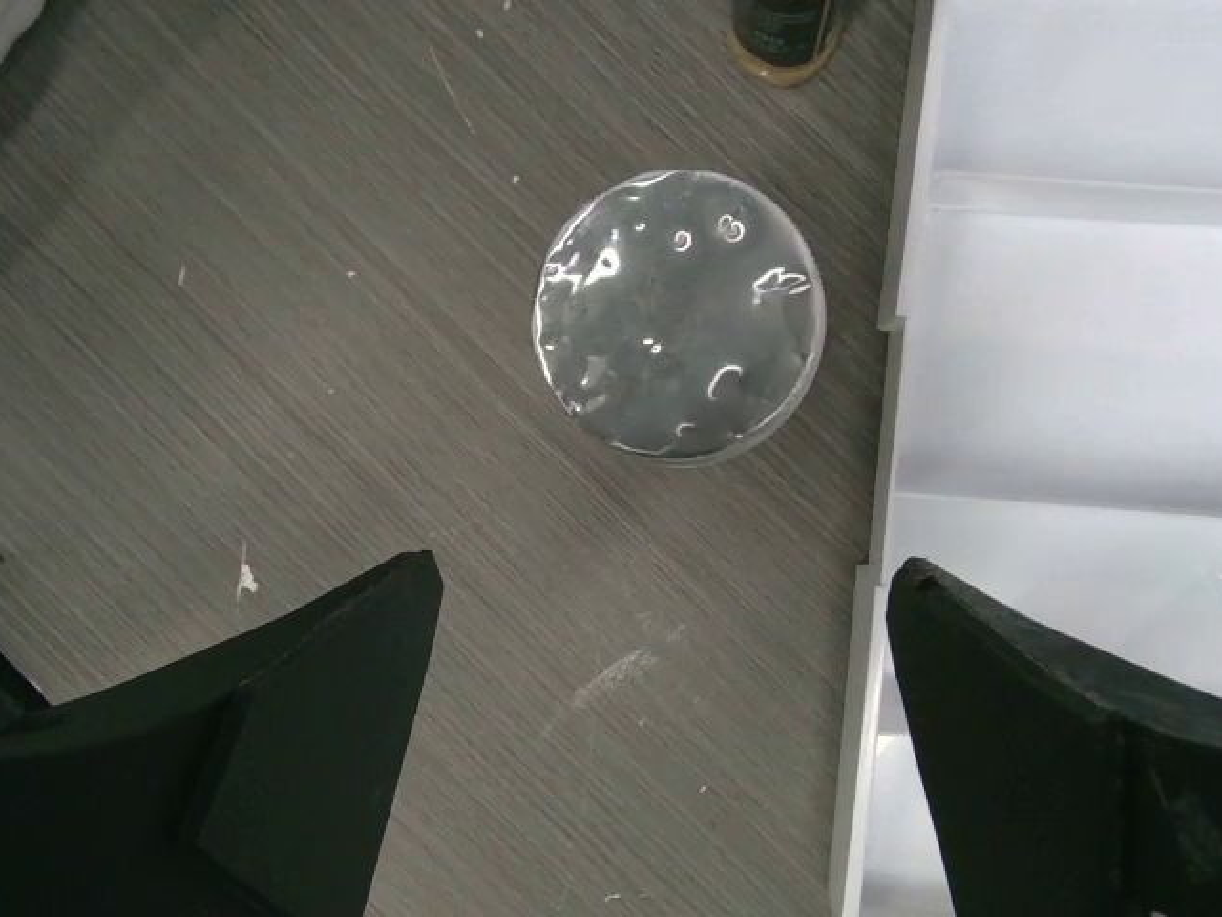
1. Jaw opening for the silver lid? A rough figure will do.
0.06 m
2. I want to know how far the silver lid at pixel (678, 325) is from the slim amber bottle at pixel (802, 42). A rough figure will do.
0.16 m
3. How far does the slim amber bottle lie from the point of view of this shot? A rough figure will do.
0.26 m
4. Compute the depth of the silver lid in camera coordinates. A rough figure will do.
0.16 m
